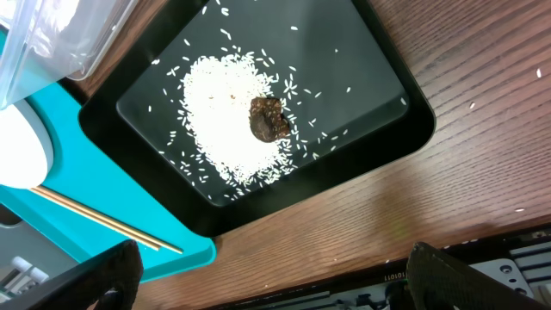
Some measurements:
Quick one: lateral offset from the jaws to the black tray near 391,128, in centimetres? Digits only. Count right as positive.
10.0
What is the depth gap between the gripper fingertips and the black tray near 391,128, along the approach direction only, in centimetres? Digits only.
15.5
